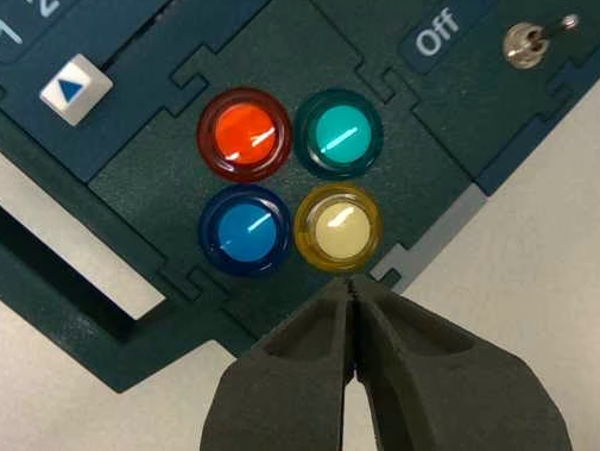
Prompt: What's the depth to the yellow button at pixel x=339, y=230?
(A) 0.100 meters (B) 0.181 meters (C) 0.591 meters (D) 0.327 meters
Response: B

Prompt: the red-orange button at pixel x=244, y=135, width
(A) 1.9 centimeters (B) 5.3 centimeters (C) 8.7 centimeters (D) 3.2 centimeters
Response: D

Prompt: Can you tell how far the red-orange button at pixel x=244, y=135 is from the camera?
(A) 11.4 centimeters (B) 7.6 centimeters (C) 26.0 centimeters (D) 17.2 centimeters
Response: D

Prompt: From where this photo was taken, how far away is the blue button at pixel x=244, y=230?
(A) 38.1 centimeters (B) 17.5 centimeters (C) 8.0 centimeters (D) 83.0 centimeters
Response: B

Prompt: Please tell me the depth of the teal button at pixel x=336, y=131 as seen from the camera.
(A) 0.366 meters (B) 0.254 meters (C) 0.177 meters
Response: C

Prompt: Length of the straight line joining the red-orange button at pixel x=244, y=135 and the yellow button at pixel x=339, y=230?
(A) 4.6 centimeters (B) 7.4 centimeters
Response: A

